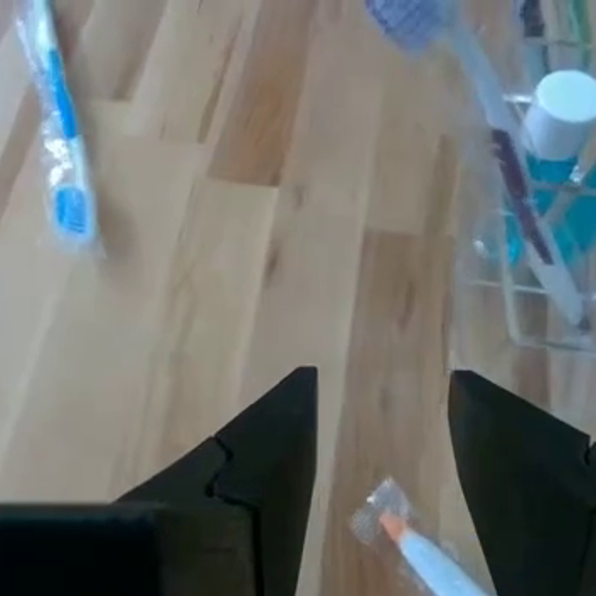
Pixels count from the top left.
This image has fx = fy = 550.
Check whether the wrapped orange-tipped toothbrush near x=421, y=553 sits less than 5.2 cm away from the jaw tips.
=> nope
